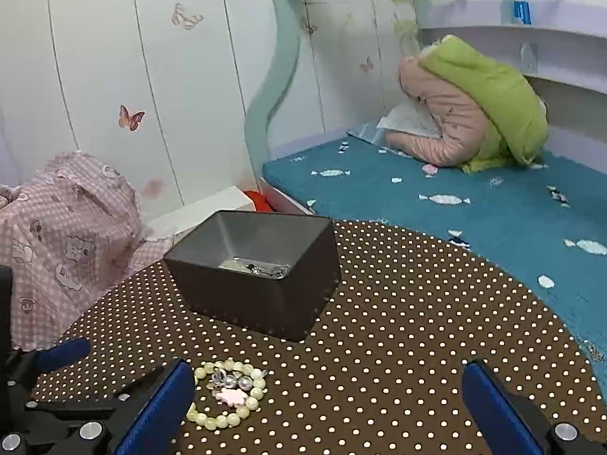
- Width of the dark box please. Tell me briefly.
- About 16.6 centimeters, judging by the image.
